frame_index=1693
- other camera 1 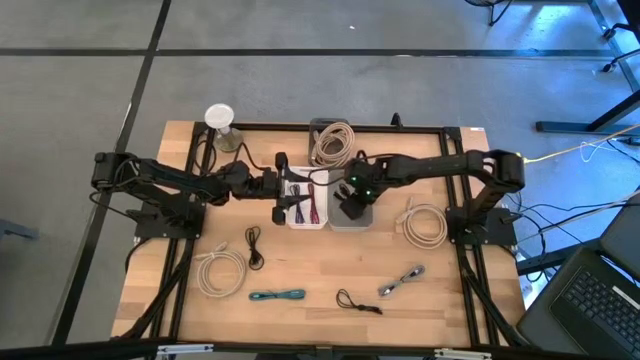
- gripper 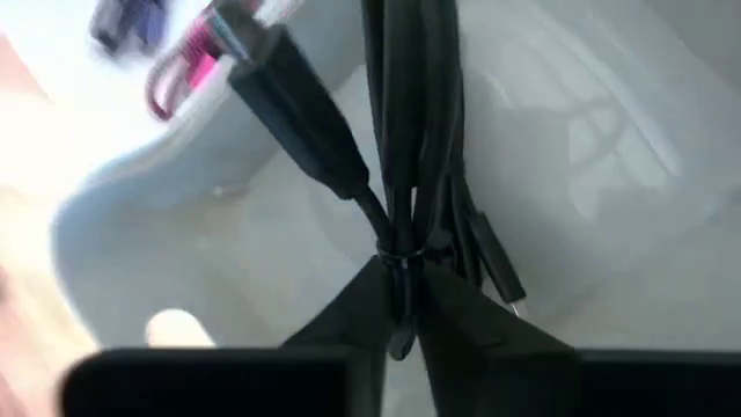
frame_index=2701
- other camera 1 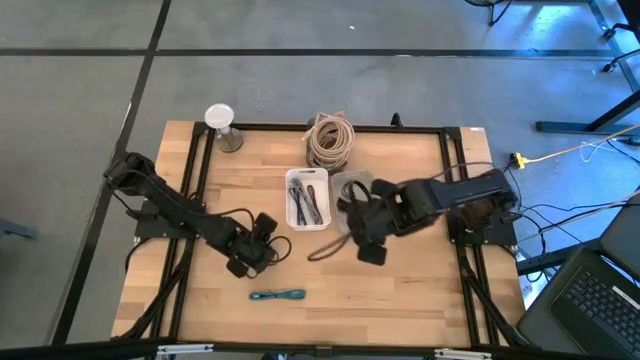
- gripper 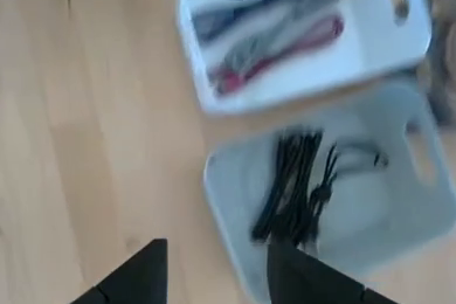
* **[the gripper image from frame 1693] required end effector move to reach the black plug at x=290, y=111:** Left: 2.6cm, then up: 4.7cm, then back: 1.6cm.
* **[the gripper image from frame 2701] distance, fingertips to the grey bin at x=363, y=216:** 32.8cm.
